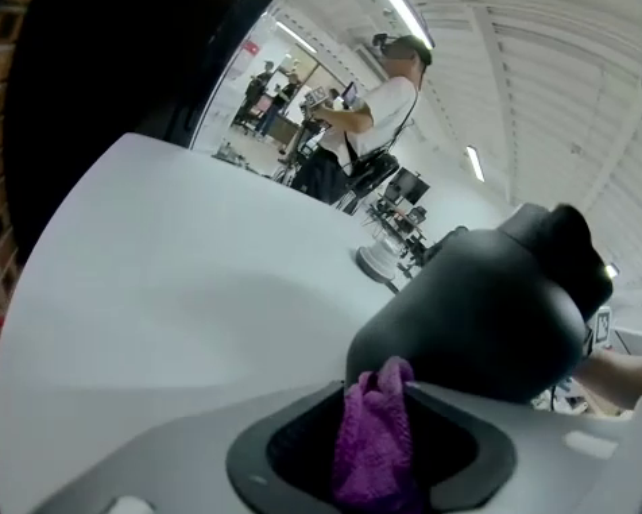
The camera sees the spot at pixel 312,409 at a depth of 7 centimeters.
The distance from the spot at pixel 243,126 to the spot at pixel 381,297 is 542 centimeters.
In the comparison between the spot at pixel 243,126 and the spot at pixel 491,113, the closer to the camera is the spot at pixel 491,113.
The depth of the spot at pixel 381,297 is 34 centimeters.
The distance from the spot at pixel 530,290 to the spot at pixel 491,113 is 397 centimeters.
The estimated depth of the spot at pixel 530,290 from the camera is 7 centimeters.
